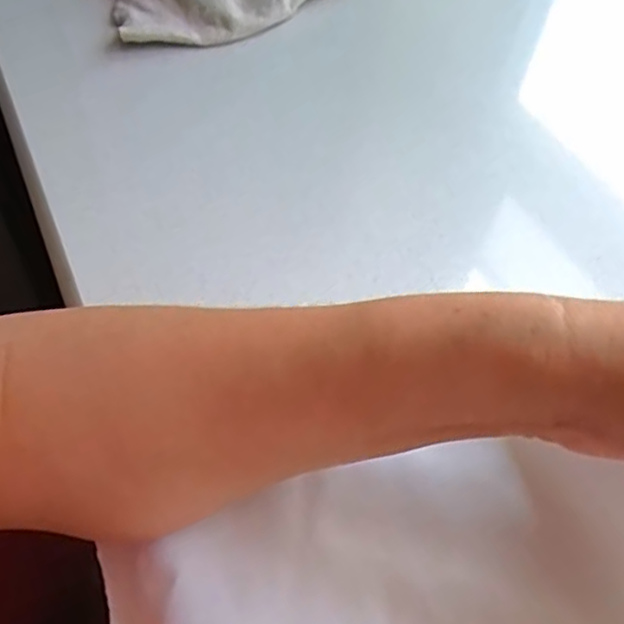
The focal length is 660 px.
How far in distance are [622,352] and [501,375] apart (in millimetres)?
32

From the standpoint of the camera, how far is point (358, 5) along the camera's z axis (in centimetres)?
112.4

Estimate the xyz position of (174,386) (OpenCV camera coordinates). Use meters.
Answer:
(-0.045, 0.024, 0.213)

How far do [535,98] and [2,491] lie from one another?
1405 millimetres

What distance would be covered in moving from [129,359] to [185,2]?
0.327 meters

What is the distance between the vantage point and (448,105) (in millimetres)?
1356

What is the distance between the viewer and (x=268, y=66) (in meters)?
1.159

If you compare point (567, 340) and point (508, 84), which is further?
point (508, 84)

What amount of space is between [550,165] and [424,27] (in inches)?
18.55

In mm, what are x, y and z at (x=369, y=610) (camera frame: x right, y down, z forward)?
(20, 105, 238)

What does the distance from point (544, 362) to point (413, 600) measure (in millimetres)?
107

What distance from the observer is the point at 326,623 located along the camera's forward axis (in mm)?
233

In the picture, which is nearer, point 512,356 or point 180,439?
point 512,356

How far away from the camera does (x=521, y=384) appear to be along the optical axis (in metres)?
0.193

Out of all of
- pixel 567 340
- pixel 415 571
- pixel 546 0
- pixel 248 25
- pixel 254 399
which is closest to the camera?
pixel 567 340

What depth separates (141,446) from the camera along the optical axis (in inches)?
8.50

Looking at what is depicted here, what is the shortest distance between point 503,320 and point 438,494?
0.100 metres

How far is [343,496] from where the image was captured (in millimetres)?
258

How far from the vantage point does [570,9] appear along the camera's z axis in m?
1.276

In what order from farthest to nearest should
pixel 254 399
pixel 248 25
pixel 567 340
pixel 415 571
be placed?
pixel 248 25 → pixel 415 571 → pixel 254 399 → pixel 567 340

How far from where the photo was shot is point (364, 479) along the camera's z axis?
263 millimetres

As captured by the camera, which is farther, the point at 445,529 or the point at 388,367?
the point at 445,529

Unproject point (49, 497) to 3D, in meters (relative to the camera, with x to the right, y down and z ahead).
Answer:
(-0.092, 0.065, 0.230)
